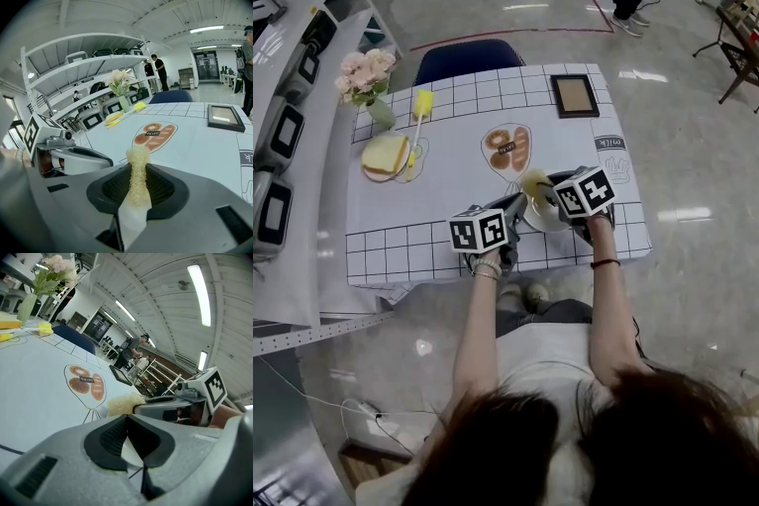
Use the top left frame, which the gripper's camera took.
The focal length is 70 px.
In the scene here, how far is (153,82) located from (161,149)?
3.377m

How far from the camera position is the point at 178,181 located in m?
0.047

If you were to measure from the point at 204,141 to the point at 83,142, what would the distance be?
52.5 centimetres

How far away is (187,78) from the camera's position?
9.233 ft

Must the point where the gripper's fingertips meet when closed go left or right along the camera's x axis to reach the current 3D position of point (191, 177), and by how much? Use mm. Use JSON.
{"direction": "right", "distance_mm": 50}

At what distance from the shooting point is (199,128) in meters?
0.147

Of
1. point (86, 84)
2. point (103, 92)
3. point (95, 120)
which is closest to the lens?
point (103, 92)

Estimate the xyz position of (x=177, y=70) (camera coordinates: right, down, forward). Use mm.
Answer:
(2799, -3293, 3061)

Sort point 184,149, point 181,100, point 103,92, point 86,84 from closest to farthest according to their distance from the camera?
point 184,149 < point 181,100 < point 103,92 < point 86,84

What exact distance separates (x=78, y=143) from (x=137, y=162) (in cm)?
46.6

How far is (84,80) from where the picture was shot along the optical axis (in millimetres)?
1165

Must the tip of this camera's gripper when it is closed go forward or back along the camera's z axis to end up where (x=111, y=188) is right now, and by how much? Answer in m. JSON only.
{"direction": "back", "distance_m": 0.045}

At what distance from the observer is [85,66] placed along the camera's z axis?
784 millimetres

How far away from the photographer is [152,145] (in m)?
0.186

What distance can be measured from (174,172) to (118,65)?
5.437 ft

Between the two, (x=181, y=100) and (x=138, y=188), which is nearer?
(x=138, y=188)

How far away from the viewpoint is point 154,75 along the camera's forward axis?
1334 millimetres

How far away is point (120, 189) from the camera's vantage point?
7.3 cm

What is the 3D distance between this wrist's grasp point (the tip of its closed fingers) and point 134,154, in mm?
12

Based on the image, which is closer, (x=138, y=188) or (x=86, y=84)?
(x=138, y=188)

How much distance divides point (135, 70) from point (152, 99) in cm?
163.3

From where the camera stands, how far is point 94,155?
0.137 meters

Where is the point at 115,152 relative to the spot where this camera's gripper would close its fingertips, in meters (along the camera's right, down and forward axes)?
(-0.046, 0.027, 0.120)

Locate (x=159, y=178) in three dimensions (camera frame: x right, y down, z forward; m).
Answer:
(0.032, 0.055, 0.063)

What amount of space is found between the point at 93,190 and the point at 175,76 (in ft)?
17.444

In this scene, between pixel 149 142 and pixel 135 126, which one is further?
pixel 135 126

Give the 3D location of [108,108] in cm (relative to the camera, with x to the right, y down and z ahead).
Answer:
(-28.0, -26.1, 110.7)
